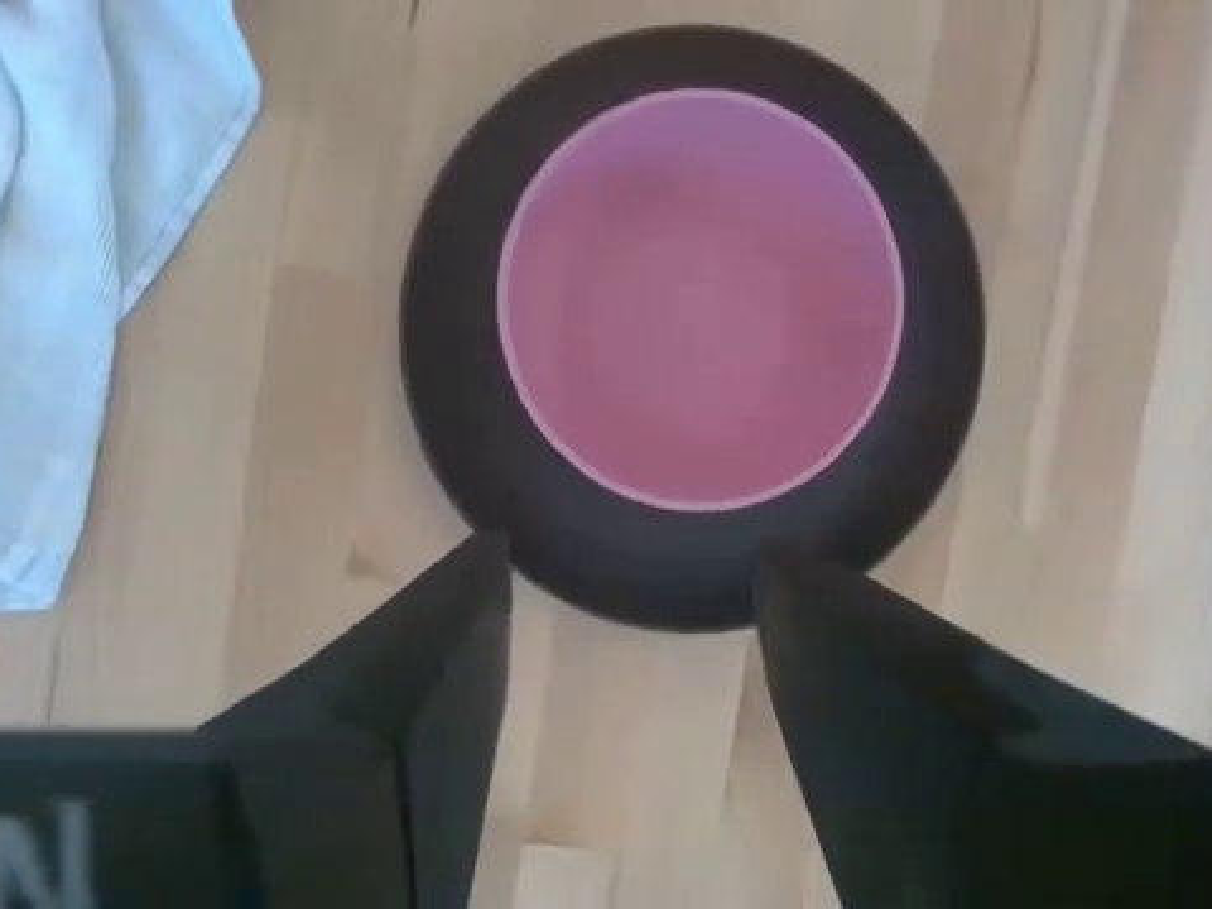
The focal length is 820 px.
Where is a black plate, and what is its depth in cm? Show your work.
Pixel: (645, 564)
Opposite edges: (422, 446), (954, 202)
Apparent size = sqrt((954 - 422)^2 + (446 - 202)^2) = 585 px
Physical size ≈ 25.0 cm
Depth = focal length * physical size / apparent size = 820 * 25.0 / 585 = 35.0 cm
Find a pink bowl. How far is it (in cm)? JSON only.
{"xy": [700, 294], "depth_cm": 35.5}
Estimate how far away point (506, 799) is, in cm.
37.5
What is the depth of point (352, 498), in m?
0.359
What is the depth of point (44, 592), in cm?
32.7
